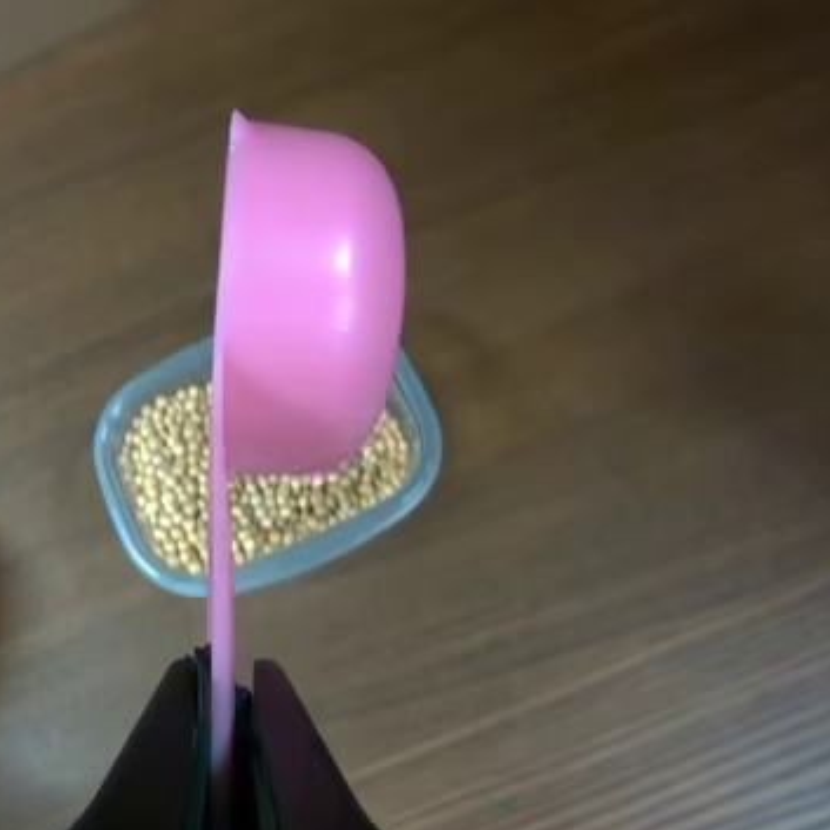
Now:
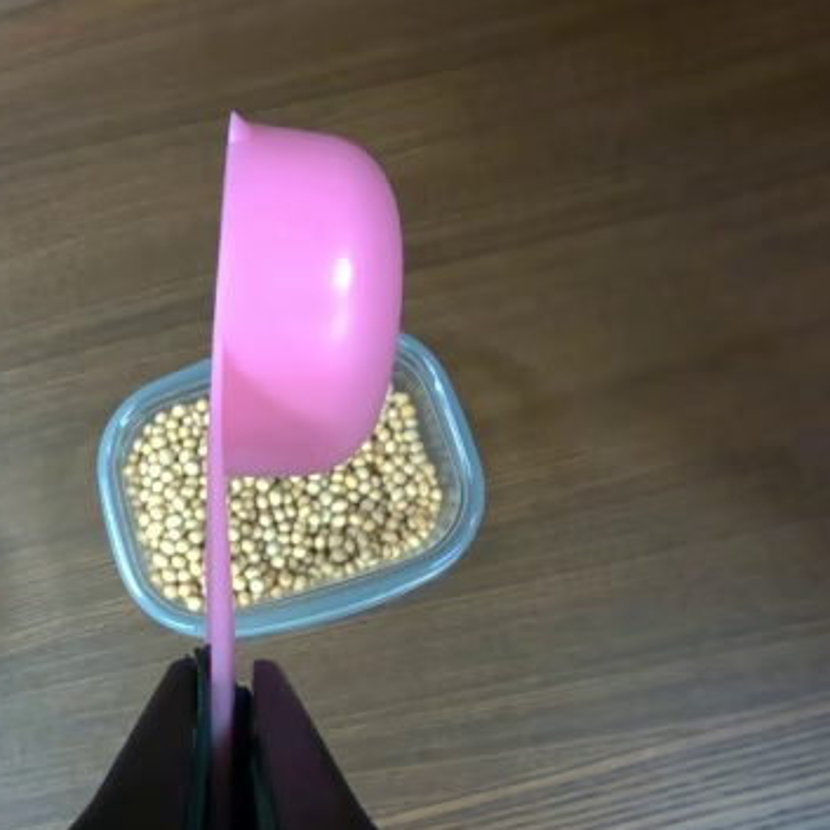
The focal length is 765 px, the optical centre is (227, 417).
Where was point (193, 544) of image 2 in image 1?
[188, 515]
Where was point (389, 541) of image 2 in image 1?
[365, 493]
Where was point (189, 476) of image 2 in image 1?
[177, 457]
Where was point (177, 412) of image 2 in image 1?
[160, 403]
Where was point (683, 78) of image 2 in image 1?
[579, 57]
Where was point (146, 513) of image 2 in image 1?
[143, 494]
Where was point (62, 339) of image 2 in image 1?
[56, 363]
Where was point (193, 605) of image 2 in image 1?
[194, 569]
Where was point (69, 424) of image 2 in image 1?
[70, 437]
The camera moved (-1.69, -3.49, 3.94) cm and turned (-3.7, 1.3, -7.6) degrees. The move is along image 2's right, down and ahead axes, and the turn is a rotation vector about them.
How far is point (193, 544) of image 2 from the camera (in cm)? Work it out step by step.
In image 1: (188, 515)
Lens distortion: small
Corrected for the turn = (188, 515) rotated by (3.7, -1.3, 7.6) degrees = (162, 458)
Parallax in y = 458 - 544 = -86 px
Pixels from centre = 458 - 417 = 41 px
Depth = (focal length · move down - pixels from centre · move ahead) / parallax = (765 · (-3.49) - 41 · 3.94) / (-86) = (-2669.85 - 161.54) / (-86) = -2831.39 / (-86) = 32.9 cm
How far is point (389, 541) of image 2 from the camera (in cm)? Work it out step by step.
In image 1: (365, 493)
Lens distortion: small
Corrected for the turn = (365, 493) rotated by (3.7, -1.3, 7.6) degrees = (339, 460)
Parallax in y = 460 - 541 = -81 px
Pixels from centre = 460 - 417 = 43 px
Depth = (focal length · move down - pixels from centre · move ahead) / parallax = (765 · (-3.49) - 43 · 3.94) / (-81) = (-2669.85 - 169.42) / (-81) = -2839.27 / (-81) = 35.1 cm
